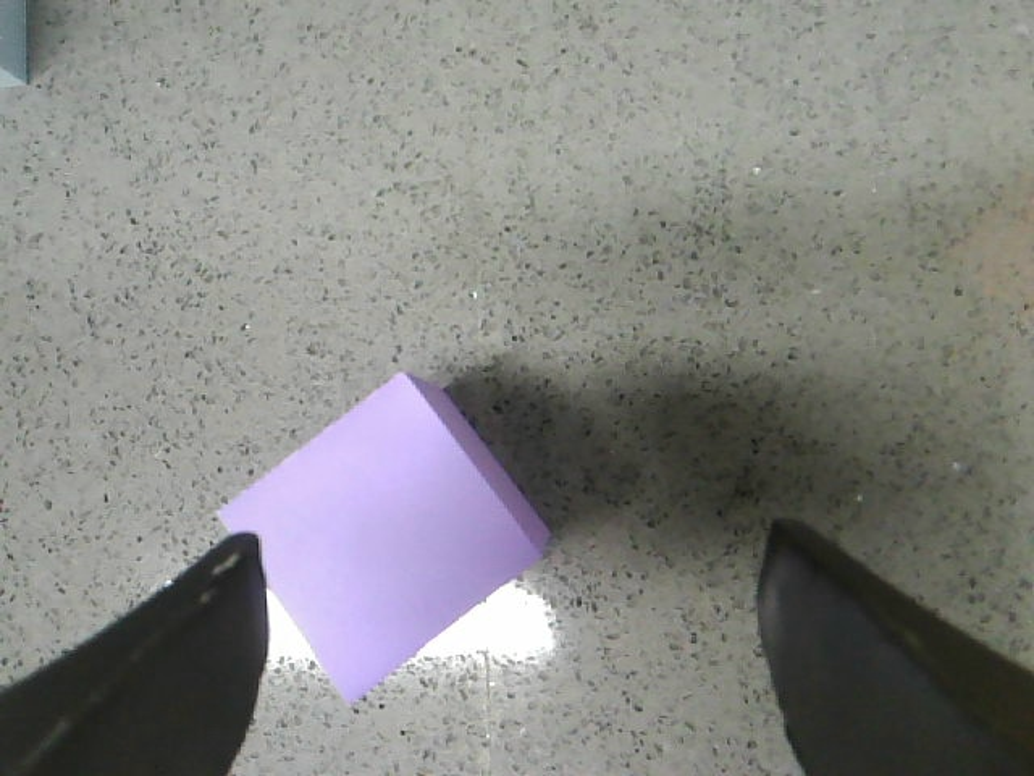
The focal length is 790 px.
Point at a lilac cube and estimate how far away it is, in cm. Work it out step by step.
Pixel: (393, 521)
Endpoints: (315, 439), (453, 622)
Size in pixels = √((453 - 315)² + (622 - 439)²) = 229 px
Actual size ≈ 5.7 cm
Distance = focal length · actual size / size in pixels = 790 · 5.7 / 229 = 19.7 cm
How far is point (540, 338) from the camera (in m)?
0.263
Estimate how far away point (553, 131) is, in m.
0.270
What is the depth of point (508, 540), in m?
0.197
